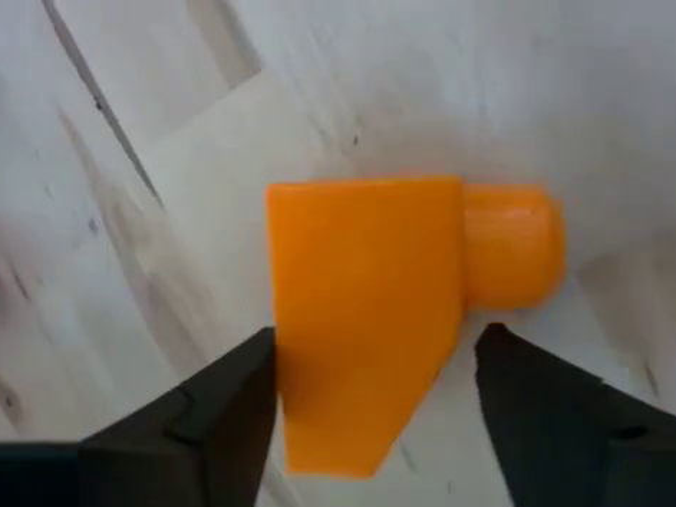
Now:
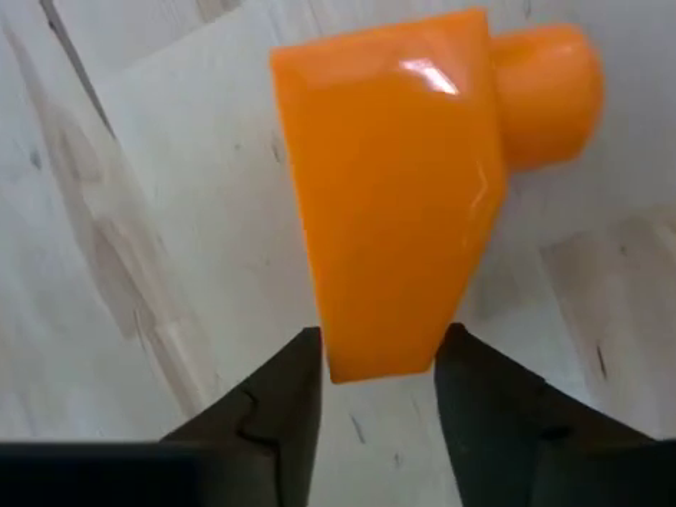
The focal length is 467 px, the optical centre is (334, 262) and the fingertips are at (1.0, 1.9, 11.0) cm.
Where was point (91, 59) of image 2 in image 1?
[136, 139]
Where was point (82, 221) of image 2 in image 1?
[137, 280]
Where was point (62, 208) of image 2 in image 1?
[118, 268]
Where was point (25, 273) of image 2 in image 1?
[89, 328]
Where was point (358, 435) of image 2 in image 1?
[406, 463]
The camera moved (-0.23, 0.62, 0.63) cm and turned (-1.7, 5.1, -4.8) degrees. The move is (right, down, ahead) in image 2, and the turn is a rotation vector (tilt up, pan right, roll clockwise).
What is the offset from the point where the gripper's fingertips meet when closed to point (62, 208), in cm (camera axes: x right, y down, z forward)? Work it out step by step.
Match in image 1: (118, 268)
Lens distortion: small
Without the rotation = (118, 268) rotated by (1.7, -5.1, 4.8) degrees = (66, 233)
Shift in y = 233 − 208 = 25 px
Pixels from centre = 233 − 262 = -29 px
Depth = (focal length × move down − pixels from centre × move ahead) / shift = (467 × 0.62 − (-29) × 0.63) / 25 = (289.54 − (-18.27)) / 25 = 307.81 / 25 = 12.3 cm
Right of the camera = (x − centre x) × depth / focal length = (62 − 334) × 12.3 / 467 = -7.2 cm
Down from the camera = (y − centre y) × depth / focal length = (208 − 262) × 12.3 / 467 = -1.4 cm
From the fingertips = (right, down, depth) − fingertips = (-7.2, -1.4, 12.3) − (1.0, 1.9, 11.0) = (-8.2, -3.3, 1.3) cm
If I closed now, would that point be between the fingertips? no
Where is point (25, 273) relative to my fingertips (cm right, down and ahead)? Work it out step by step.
Match in image 1: (89, 328)
Lens distortion: small
Without the rotation = (89, 328) rotated by (1.7, -5.1, 4.8) degrees = (30, 294)
Shift in y = 294 − 273 = 21 px
Pixels from centre = 294 − 262 = 32 px
Depth = (focal length × move down − pixels from centre × move ahead) / shift = (467 × 0.62 − 32 × 0.63) / 21 = (289.54 − 20.16) / 21 = 269.38 / 21 = 12.8 cm
Right of the camera = (x − centre x) × depth / focal length = (25 − 334) × 12.8 / 467 = -8.5 cm
Down from the camera = (y − centre y) × depth / focal length = (273 − 262) × 12.8 / 467 = 0.3 cm
From the fingertips = (right, down, depth) − fingertips = (-8.5, 0.3, 12.8) − (1.0, 1.9, 11.0) = (-9.5, -1.6, 1.8) cm
If I closed now, would that point be between the fingertips? no
